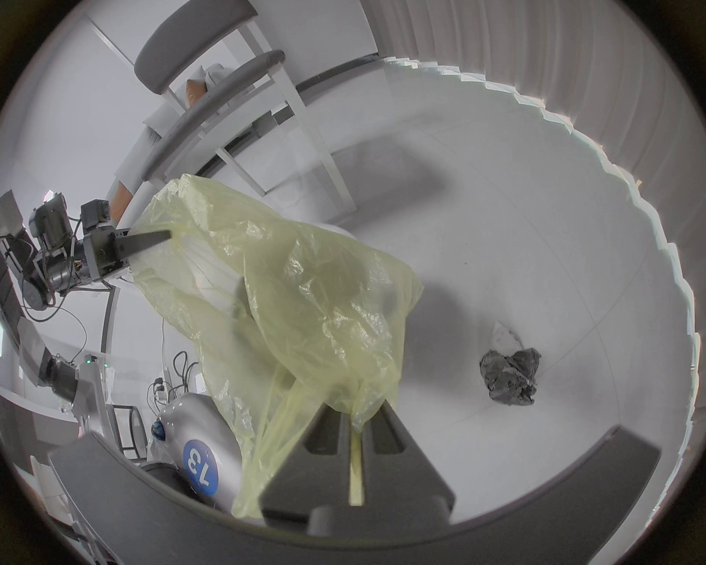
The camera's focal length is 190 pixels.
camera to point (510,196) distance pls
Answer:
399 millimetres
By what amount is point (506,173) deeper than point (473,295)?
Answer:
57 millimetres
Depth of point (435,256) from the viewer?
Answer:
423 millimetres
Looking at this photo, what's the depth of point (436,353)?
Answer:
357 millimetres
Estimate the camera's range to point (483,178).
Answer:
446 millimetres
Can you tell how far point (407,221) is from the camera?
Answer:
480 millimetres
